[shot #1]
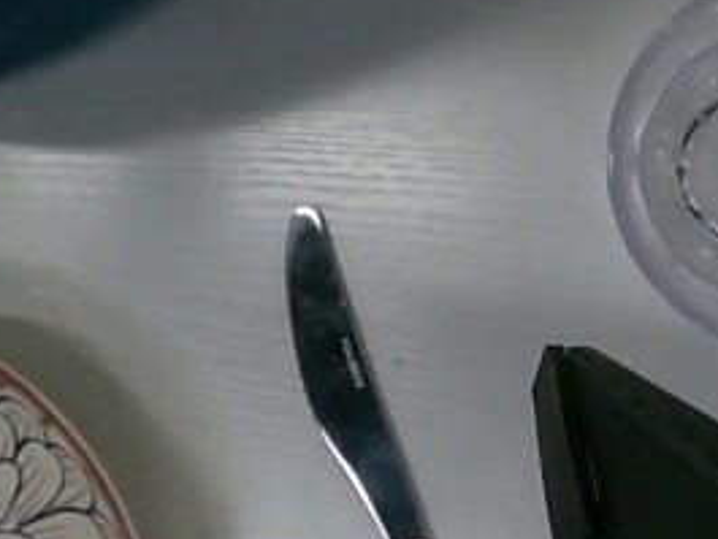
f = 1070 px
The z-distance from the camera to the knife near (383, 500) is 34.0 cm.
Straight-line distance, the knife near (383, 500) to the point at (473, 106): 12.6 cm.
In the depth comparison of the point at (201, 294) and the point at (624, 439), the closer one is the point at (624, 439).
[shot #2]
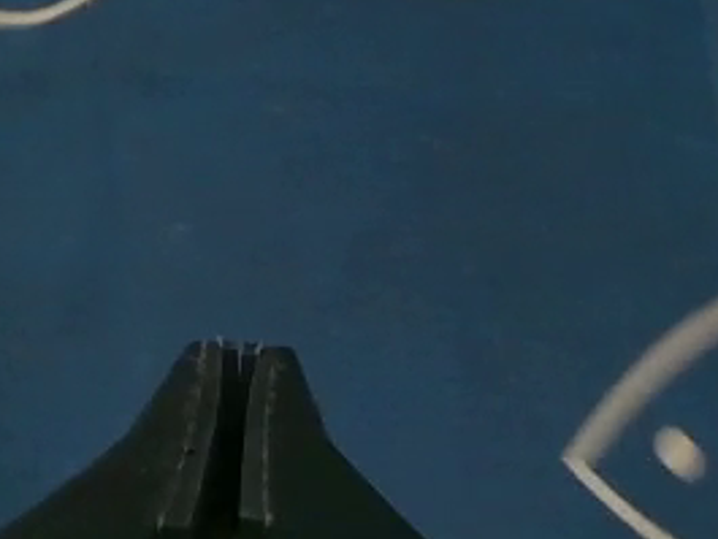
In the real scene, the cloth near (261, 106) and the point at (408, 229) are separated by 7.0 cm, point to point.
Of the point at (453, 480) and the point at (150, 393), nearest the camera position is the point at (453, 480).
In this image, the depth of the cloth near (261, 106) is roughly 36.6 cm.
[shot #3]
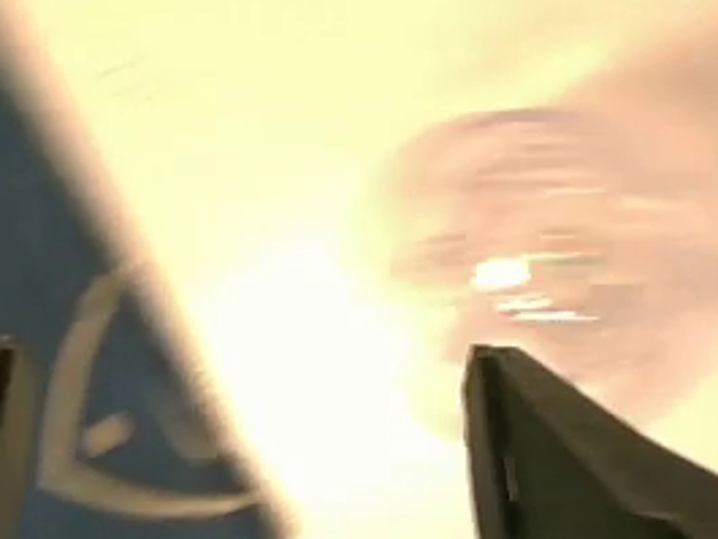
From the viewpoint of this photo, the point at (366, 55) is 35.5 cm away.
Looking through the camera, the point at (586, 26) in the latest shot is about 33.4 cm away.
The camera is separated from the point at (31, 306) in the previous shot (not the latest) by 41.6 cm.
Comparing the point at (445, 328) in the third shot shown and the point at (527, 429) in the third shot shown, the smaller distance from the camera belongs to the point at (527, 429) in the third shot shown.
